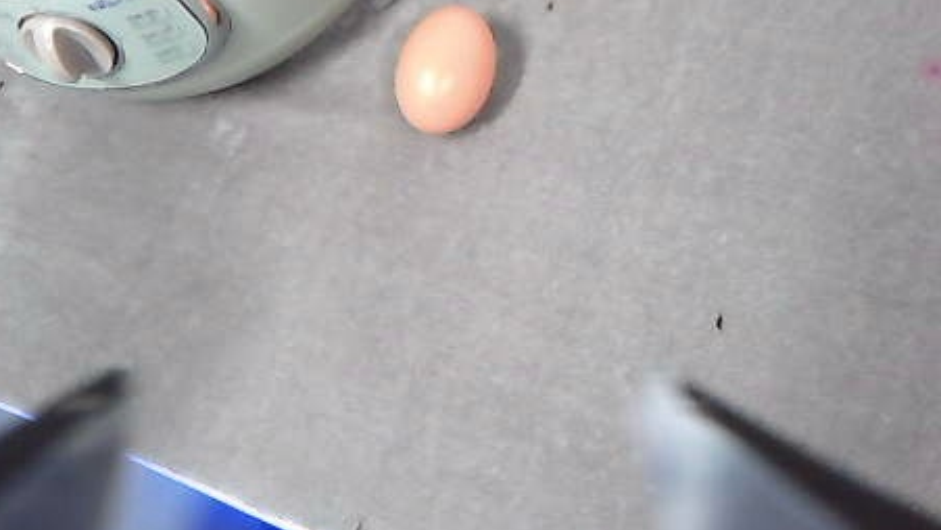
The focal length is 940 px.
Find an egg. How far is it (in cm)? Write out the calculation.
Pixel: (447, 57)
Edge pixels: (445, 7), (445, 132)
Size in the image = 132 - 7 = 125 px
Real size: about 5.5 cm
Depth = focal length * real size / size in the image = 940 * 5.5 / 125 = 41.4 cm
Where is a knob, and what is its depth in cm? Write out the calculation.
Pixel: (71, 51)
Edge pixels: (28, 49), (115, 49)
Size in the image = 115 - 28 = 87 px
Real size: about 3.6 cm
Depth = focal length * real size / size in the image = 940 * 3.6 / 87 = 38.9 cm
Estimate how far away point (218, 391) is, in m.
0.408
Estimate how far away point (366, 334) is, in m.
0.398
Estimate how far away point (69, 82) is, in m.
0.400
